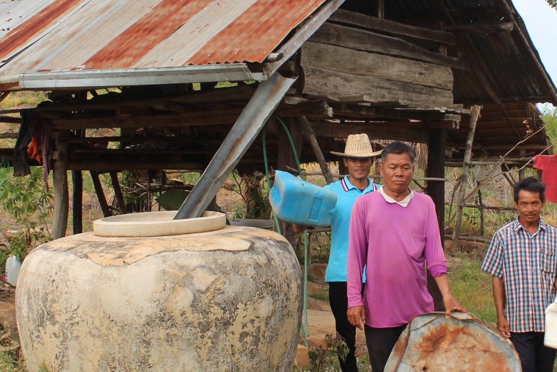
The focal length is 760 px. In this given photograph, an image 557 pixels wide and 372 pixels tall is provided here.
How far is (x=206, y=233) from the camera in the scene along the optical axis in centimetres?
480

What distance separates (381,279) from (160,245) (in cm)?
129

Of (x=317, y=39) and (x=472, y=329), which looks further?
(x=317, y=39)

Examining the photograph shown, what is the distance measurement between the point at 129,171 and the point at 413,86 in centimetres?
702

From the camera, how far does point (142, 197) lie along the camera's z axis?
14.2 m

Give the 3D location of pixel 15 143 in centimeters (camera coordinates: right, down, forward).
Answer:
(-349, -59, 1086)

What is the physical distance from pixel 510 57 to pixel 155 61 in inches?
197

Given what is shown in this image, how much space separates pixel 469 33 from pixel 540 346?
209 inches

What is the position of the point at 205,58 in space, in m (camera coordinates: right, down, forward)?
(-0.51, -0.92, 5.53)

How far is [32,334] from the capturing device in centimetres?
467

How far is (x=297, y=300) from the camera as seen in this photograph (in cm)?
484

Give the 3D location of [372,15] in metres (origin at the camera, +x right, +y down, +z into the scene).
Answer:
(1.08, -1.97, 8.64)

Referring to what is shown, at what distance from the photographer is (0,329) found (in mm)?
7498

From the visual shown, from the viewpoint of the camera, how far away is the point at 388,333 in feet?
14.9

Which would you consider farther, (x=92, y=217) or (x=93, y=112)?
(x=92, y=217)

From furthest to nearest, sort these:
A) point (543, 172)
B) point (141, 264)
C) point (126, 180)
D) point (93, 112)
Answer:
point (126, 180)
point (543, 172)
point (93, 112)
point (141, 264)

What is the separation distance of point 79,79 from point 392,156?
9.53 feet

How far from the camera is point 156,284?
168 inches

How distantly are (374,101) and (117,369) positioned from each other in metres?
4.12

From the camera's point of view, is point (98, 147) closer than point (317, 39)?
No

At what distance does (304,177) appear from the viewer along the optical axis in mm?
7951

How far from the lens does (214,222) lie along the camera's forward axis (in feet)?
16.2

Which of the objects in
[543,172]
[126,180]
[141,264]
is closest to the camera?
[141,264]
